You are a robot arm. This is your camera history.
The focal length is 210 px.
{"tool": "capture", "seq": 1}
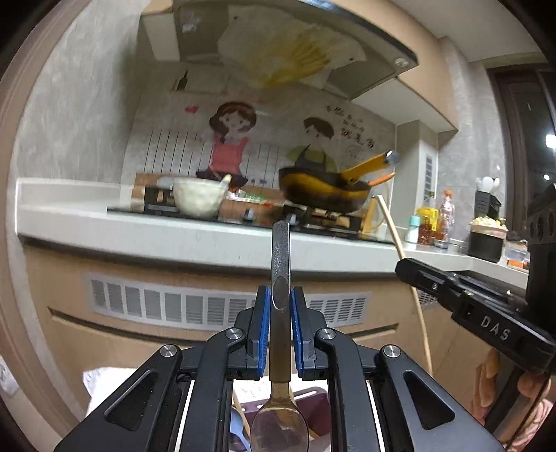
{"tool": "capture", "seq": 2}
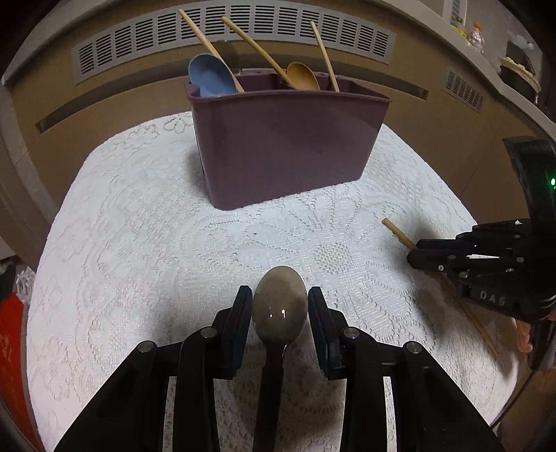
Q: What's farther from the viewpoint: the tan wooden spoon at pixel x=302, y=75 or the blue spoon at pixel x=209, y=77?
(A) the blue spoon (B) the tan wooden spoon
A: B
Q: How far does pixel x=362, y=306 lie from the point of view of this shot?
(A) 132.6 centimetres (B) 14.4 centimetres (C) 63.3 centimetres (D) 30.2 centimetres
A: B
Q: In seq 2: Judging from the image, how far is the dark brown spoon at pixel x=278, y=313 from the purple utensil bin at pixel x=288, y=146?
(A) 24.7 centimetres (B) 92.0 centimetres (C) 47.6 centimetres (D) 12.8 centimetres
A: D
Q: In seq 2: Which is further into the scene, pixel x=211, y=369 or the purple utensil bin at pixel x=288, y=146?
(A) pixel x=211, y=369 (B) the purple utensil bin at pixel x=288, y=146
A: B
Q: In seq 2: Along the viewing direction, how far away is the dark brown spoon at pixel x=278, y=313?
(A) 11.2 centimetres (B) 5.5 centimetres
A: A
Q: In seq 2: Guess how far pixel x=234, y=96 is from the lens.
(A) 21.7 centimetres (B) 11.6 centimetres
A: B
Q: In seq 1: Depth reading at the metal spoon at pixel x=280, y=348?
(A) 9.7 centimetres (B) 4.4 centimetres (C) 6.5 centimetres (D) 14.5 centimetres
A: A
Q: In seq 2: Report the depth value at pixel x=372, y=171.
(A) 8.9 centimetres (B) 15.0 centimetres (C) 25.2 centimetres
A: C
